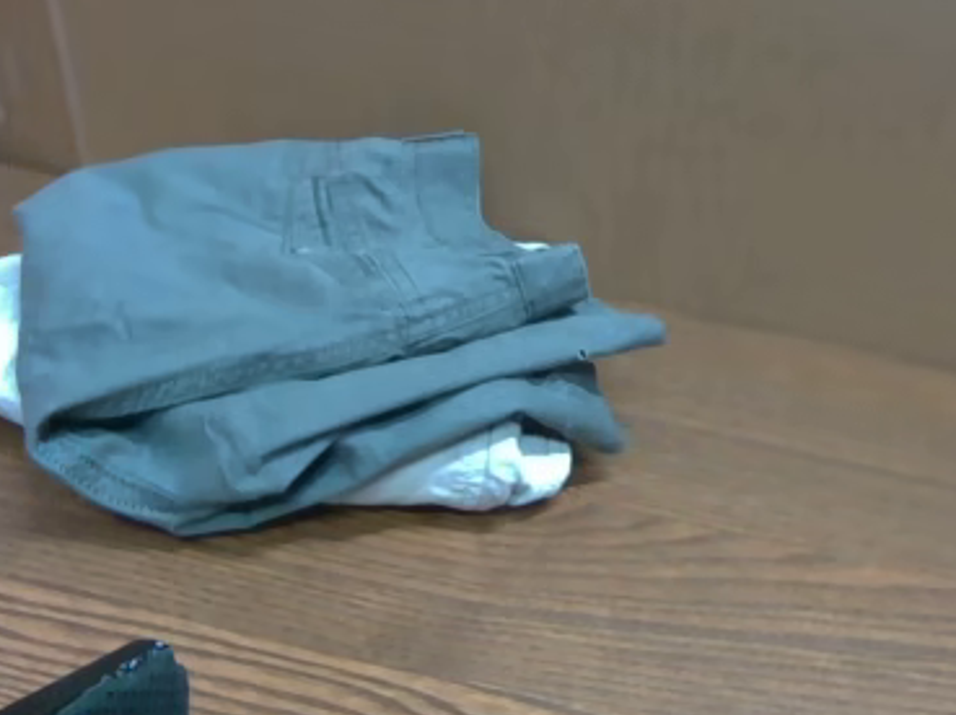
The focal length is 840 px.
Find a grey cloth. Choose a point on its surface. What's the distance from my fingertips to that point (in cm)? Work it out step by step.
Where the fingertips would meet: at (582, 692), depth ≈ 9.5 cm
Grey cloth: at (291, 325), depth ≈ 36.5 cm
Ahead = object depth − fingertip depth = 36.5 − 9.5 = 27.0 cm
Right of the fingertips ≈ -12.9 cm
Down from the fingertips ≈ -6.4 cm
Straight-line distance = √(ahead² + right² + down²) = √(27.0² + (-12.9)² + (-6.4)²) = 30.6 cm
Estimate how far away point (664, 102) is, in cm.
54.7
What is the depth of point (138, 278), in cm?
37.3
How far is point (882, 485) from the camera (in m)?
0.46
